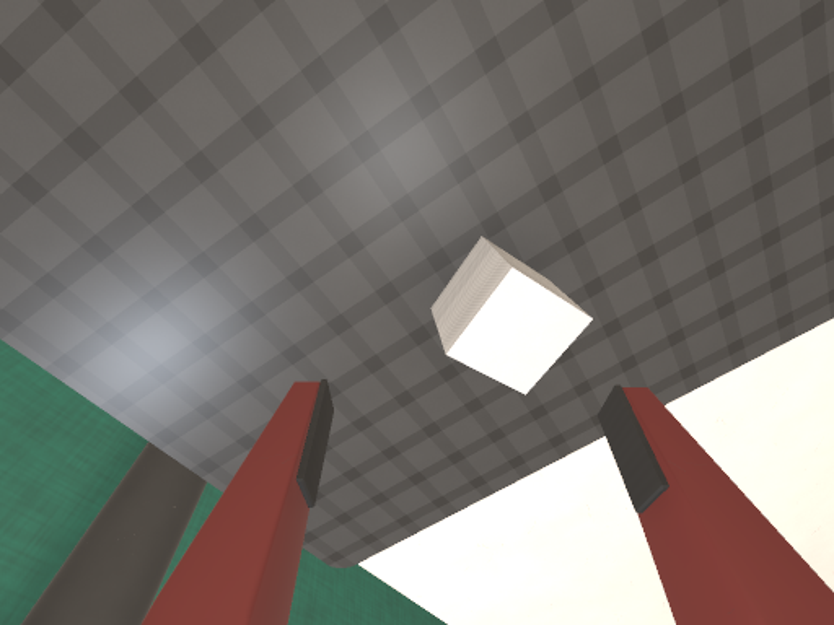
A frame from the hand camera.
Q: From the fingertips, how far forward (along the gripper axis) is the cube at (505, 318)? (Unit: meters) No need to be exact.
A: 0.03 m forward.
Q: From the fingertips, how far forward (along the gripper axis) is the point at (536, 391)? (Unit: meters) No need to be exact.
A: 0.06 m forward.
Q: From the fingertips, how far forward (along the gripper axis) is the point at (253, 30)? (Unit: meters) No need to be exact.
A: 0.08 m forward.
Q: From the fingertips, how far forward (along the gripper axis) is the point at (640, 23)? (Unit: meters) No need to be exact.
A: 0.10 m forward.
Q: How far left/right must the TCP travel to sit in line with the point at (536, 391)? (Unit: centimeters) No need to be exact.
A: Just about 5 cm right.
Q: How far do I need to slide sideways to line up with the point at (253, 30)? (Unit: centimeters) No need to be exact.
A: Something like 7 cm left.
